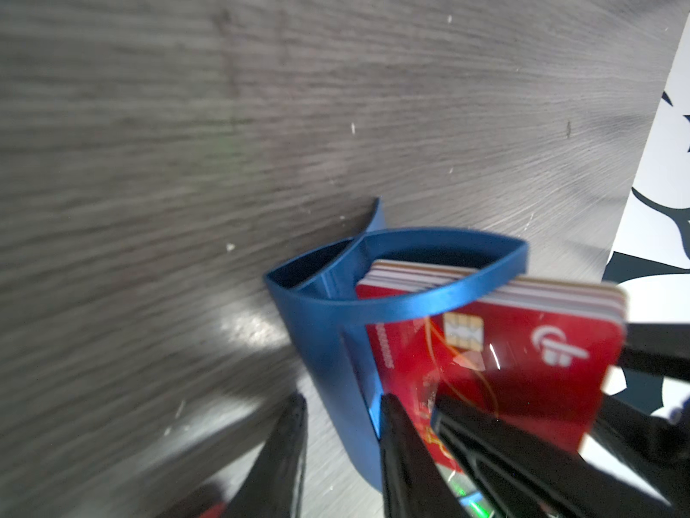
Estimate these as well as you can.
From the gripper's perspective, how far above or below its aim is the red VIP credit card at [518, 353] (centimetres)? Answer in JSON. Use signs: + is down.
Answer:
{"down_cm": -3.8}
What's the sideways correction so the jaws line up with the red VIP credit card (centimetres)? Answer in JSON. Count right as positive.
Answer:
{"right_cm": 4.3}
